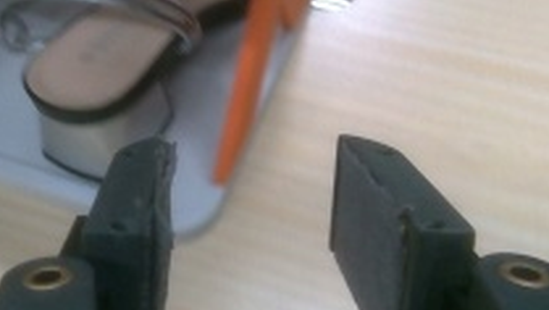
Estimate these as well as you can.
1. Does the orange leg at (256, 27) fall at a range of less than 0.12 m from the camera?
Nope.
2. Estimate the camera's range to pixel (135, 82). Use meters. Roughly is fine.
Approx. 0.23 m.
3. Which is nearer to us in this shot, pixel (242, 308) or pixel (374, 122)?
Pixel (242, 308).
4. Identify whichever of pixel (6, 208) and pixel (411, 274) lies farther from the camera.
Pixel (6, 208).
